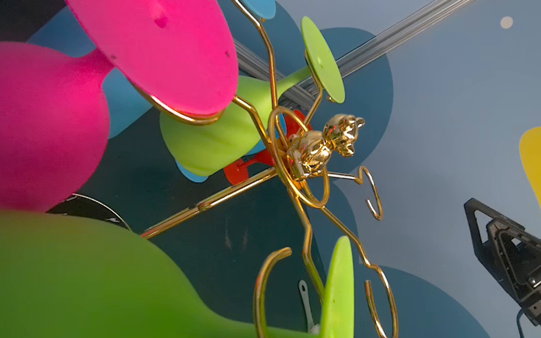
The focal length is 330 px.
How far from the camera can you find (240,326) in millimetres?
110

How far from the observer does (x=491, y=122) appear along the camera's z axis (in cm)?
67.6

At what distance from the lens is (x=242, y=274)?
564 millimetres

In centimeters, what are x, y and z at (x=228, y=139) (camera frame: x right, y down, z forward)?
(-3.5, -2.4, 30.9)

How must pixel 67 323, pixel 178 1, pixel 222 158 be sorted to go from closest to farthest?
pixel 67 323 < pixel 178 1 < pixel 222 158

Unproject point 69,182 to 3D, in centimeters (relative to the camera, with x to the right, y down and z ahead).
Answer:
(-9.7, 0.7, 17.9)

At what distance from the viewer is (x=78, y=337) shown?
10.9 cm

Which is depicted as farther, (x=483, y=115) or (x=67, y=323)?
(x=483, y=115)

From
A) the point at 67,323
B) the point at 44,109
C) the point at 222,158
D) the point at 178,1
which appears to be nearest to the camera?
the point at 67,323

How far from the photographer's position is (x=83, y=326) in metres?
0.111

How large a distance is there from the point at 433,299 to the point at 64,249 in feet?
2.564

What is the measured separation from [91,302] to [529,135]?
80.8 cm

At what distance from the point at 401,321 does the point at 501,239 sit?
0.490 metres

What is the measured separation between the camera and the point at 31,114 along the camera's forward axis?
0.518 feet

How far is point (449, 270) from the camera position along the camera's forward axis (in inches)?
27.38

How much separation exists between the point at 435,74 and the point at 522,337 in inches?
22.33

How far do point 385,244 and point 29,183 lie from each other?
0.753m

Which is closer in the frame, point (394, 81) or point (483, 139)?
point (483, 139)

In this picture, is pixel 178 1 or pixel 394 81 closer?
pixel 178 1

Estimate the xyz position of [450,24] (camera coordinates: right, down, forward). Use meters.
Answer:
(0.431, -0.317, 0.743)

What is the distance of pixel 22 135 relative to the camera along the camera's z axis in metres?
0.158

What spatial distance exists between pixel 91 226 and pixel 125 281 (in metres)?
0.029

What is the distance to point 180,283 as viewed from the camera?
0.126 meters
